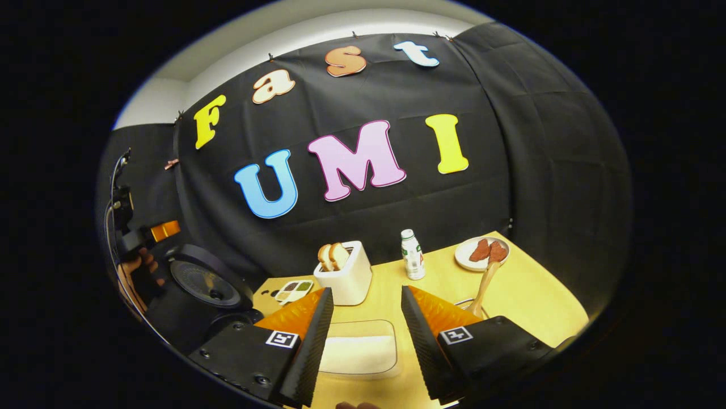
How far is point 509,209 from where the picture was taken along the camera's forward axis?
30.43 inches

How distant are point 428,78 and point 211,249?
1.505 m

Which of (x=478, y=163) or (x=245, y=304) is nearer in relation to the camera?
(x=245, y=304)

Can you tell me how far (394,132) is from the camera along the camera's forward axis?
2.213 feet

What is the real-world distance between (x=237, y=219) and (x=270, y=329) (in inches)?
35.16

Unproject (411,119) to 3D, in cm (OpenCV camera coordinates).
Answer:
(19.5, -41.8, 65.8)

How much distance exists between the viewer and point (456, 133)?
0.673m

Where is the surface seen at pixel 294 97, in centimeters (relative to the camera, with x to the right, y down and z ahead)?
(-30.5, -54.8, 61.9)

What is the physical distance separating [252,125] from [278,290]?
0.866 meters

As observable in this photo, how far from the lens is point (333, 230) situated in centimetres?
78.5

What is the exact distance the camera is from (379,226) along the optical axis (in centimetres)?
78.3

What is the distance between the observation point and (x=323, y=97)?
62.6 cm

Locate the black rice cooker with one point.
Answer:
[198,289]

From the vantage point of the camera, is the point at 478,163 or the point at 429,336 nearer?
the point at 429,336

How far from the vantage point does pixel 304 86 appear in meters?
0.604

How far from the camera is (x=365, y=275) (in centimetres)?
60.3

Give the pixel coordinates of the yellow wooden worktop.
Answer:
(527, 295)

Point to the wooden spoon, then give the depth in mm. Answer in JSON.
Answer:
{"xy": [486, 284], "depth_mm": 279}

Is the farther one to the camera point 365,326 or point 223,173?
point 223,173

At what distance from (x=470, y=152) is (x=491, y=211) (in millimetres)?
354
